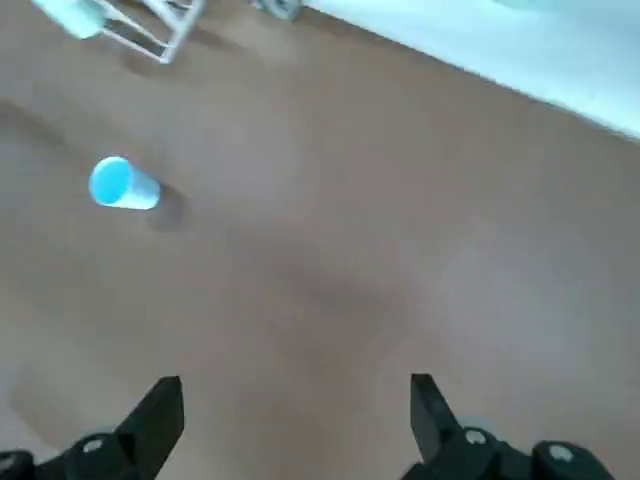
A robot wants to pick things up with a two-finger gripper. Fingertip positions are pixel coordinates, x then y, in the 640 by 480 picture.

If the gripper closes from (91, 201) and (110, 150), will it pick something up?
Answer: No

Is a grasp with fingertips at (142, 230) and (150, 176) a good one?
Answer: No

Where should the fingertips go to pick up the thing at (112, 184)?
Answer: [[116, 212], [135, 159]]

